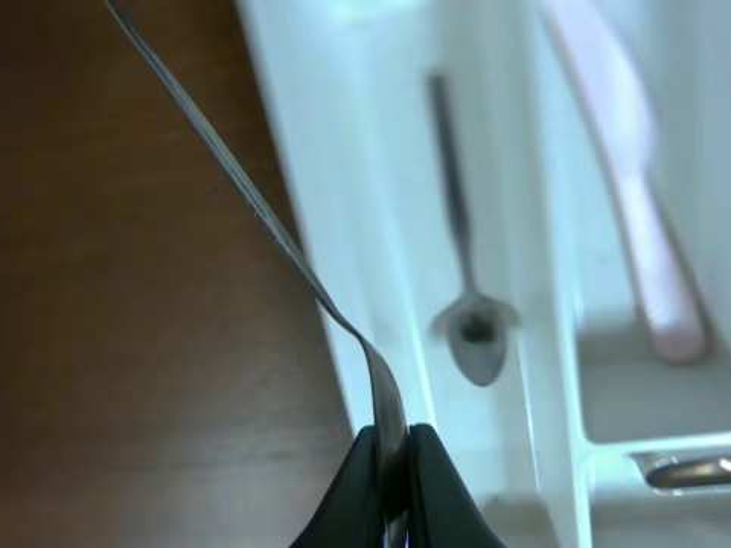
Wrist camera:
(1) In terms of distance to the camera, which is greater: the point at <331, 46> or the point at <547, 524>?
[a] the point at <547, 524>
[b] the point at <331, 46>
Solution: [a] the point at <547, 524>
(2) What is the distance between the camera and the point at <439, 49>?
[a] 0.41 m
[b] 0.10 m
[c] 0.82 m
[d] 0.20 m
Solution: [d] 0.20 m
(3) Find the distance between the point at <686, 154> and the camera.
[a] 0.11 m
[b] 0.20 m
Solution: [b] 0.20 m
(4) distance camera the point at <319, 81>
[a] 0.33 m
[b] 0.22 m
Solution: [b] 0.22 m
(5) Could you work out the distance between the point at <559, 76> and the point at <686, 154>?
[a] 0.11 m
[b] 0.21 m
[c] 0.06 m
Solution: [c] 0.06 m
(6) Tell me the distance from the viewpoint to the point at <462, 60>.
[a] 0.03 m
[b] 0.06 m
[c] 0.20 m
[d] 0.11 m
Solution: [c] 0.20 m
(7) If I'm looking through this camera, how far away is the point at <559, 76>?
[a] 0.33 m
[b] 0.20 m
Solution: [b] 0.20 m
